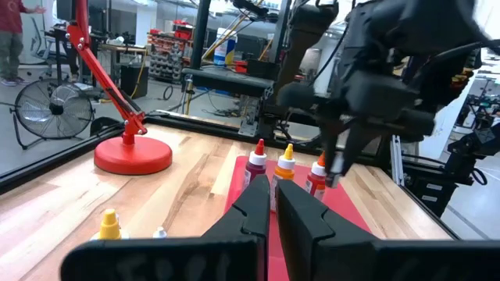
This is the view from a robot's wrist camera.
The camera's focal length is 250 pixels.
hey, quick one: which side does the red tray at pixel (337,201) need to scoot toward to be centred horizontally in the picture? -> Left.
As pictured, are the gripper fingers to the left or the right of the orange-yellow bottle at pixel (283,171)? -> Left.
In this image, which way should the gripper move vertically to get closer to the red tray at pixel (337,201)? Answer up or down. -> Down.
